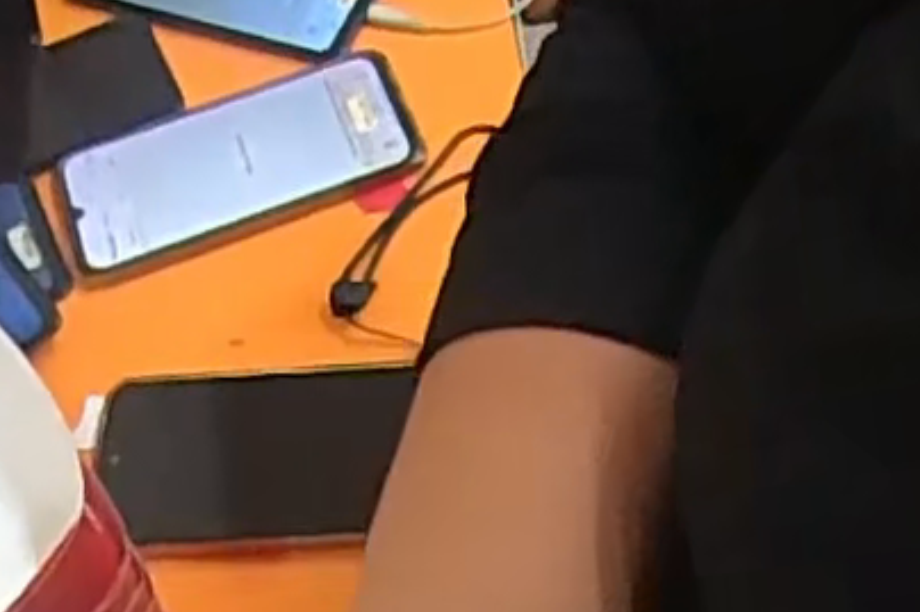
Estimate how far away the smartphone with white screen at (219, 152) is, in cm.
70.3
